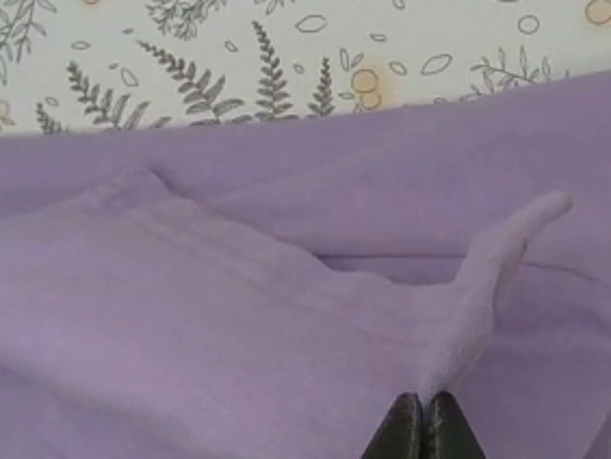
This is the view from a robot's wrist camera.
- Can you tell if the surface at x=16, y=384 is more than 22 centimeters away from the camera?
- yes
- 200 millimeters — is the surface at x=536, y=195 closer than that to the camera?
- no
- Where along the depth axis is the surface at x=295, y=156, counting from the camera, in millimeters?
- roughly 291 millimeters
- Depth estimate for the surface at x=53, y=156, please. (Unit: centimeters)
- roughly 32.4 centimeters
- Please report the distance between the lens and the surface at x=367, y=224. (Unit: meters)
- roughly 0.274 meters
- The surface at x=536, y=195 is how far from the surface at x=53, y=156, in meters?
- roughly 0.175 meters
